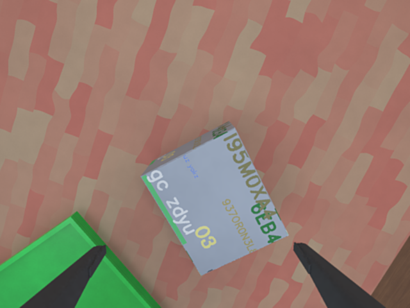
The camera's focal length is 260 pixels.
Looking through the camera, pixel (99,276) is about 291 mm away.
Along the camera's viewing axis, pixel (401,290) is 1251 mm out.
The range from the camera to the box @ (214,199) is 219 mm.
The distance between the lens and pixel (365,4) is 231 mm.
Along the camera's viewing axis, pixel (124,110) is 252 mm out.
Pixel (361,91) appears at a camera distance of 248 mm.
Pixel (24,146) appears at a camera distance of 260 mm.
